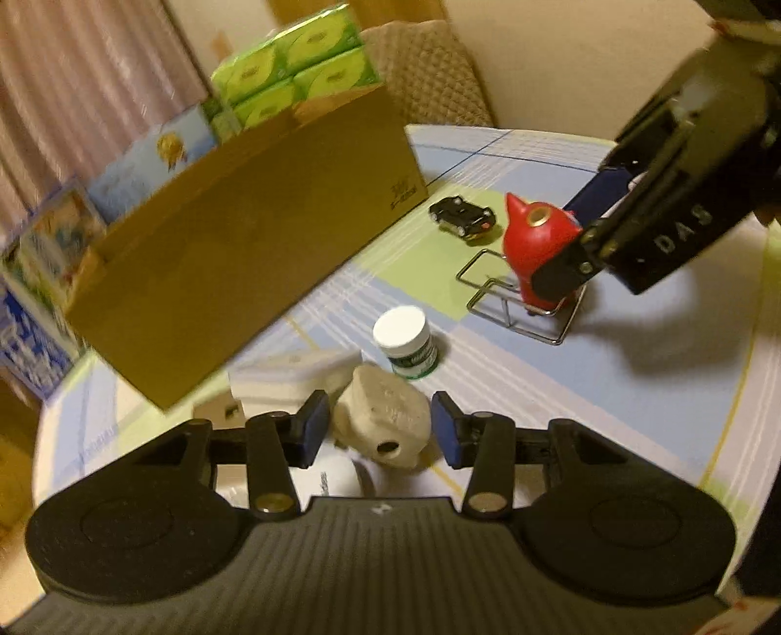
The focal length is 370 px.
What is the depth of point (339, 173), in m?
0.291
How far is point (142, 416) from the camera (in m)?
0.282
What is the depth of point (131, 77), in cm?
92.5
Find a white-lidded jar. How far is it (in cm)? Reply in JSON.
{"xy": [402, 333], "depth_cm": 19.5}
